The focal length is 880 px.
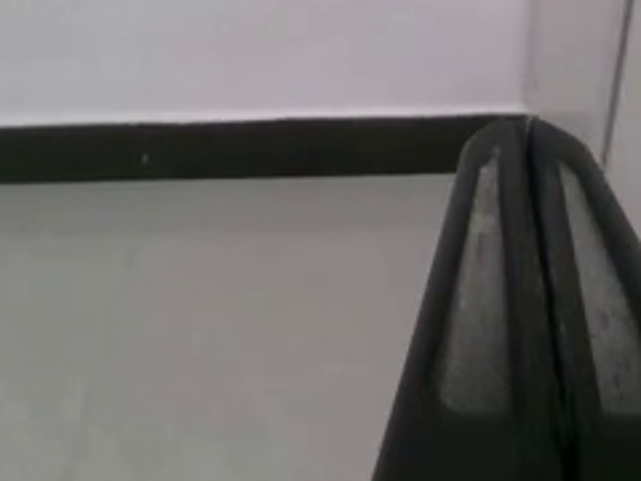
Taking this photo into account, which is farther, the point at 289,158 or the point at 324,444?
the point at 289,158

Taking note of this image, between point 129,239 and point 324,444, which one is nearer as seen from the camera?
point 324,444

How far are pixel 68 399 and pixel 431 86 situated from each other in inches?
16.95

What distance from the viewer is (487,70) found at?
0.827 m

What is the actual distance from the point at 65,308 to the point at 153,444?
0.172m

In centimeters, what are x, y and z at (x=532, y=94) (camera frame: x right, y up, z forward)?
(20.0, 13.7, 79.9)

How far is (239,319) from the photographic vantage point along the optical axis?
2.680 feet

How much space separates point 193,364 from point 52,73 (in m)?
0.310

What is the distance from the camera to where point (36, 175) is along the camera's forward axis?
3.050 ft

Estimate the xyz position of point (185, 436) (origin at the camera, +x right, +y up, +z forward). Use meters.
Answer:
(-0.107, -0.160, 0.749)

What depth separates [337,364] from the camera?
775mm

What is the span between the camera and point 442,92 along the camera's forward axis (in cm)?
84.7

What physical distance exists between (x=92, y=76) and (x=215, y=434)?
35.9 centimetres

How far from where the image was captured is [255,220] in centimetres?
88.7

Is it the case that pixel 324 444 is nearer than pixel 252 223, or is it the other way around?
pixel 324 444

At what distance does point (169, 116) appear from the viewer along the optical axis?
2.902 feet

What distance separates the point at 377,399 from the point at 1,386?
323 mm

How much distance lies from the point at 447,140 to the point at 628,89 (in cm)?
37.1

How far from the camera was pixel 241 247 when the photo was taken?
34.24 inches

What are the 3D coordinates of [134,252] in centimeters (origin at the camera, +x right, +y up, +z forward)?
(-17.5, -1.0, 87.8)

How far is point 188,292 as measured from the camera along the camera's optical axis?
0.842 metres
